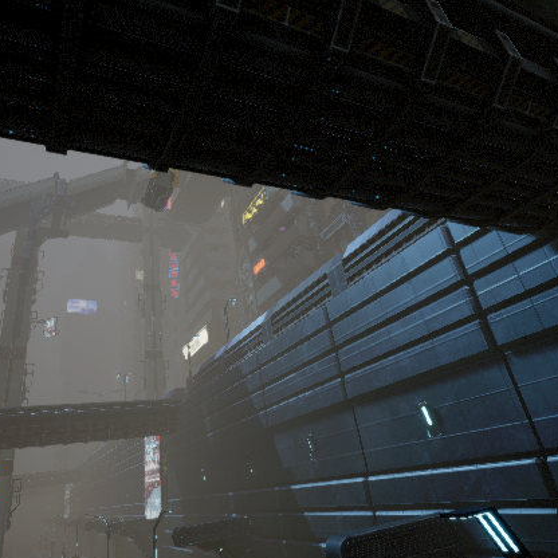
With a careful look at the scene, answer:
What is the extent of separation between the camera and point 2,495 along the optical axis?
1262 inches

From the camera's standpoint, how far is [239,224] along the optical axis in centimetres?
5172

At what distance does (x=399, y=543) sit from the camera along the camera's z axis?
10748mm

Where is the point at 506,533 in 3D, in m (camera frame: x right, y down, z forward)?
(2.60, 2.92, 5.50)

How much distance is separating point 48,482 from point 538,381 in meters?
81.1

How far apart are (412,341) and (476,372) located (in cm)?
200

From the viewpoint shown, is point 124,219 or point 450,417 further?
point 124,219

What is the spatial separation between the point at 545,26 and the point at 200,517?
2811cm

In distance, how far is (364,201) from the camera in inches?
304

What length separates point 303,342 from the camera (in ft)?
60.6

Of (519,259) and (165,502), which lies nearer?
(519,259)

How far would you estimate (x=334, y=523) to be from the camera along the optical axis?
15.8m

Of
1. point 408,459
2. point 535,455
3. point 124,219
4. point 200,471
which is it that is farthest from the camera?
point 124,219

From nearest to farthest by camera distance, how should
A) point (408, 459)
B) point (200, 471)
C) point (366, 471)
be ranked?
point (408, 459), point (366, 471), point (200, 471)

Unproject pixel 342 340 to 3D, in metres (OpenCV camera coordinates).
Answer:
(2.20, 2.12, 15.95)

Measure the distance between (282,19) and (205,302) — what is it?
5796 centimetres

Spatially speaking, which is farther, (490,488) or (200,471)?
(200,471)

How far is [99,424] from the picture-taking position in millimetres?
28464

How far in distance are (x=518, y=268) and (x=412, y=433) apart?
18.9ft

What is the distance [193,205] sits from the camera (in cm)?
5407

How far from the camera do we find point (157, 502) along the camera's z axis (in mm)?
34322

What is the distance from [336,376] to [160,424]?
62.4 ft

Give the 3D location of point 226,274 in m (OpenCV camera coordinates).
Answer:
(-8.03, -0.91, 62.39)
